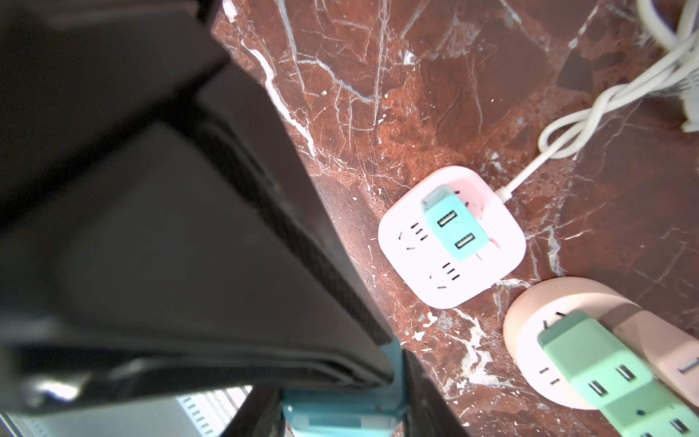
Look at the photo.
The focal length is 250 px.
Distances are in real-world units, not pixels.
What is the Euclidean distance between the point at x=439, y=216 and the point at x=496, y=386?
Roughly 21.1cm.
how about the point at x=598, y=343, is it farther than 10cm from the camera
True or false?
True.
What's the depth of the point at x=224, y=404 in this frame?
Roughly 34.1cm.
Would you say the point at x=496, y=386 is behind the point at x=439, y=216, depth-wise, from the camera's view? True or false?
True.
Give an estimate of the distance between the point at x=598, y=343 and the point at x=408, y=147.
Roughly 19.0cm.
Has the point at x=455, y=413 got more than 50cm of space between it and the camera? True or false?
False.
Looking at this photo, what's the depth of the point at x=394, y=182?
Roughly 23.6cm.
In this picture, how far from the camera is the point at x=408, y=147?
Roughly 22.7cm.
